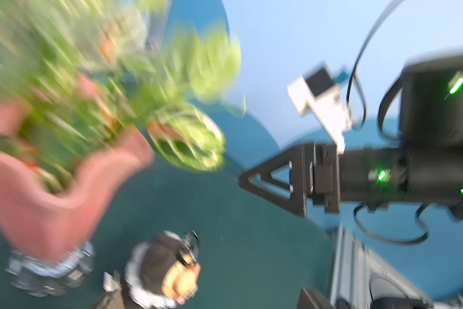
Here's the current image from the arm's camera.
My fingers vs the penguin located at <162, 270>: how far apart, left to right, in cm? Left 6.1 centimeters.
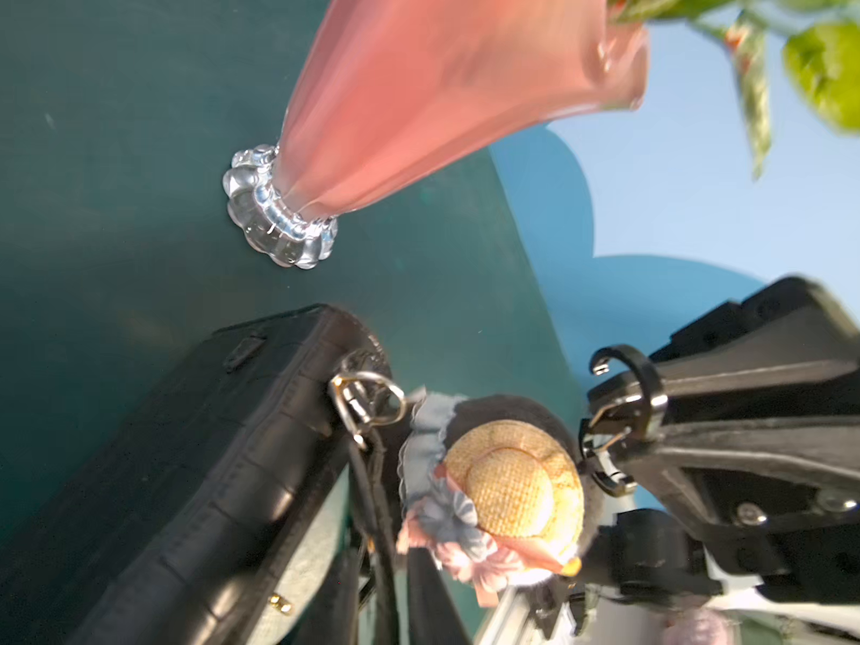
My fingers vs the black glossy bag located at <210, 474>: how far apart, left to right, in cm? Left 4.8 centimeters.
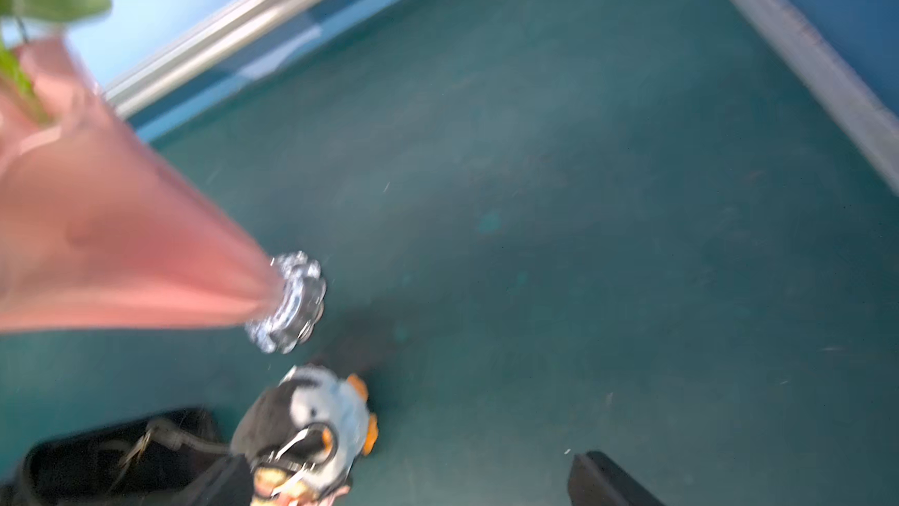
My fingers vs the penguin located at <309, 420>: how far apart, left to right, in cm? Left 6.1 centimeters.
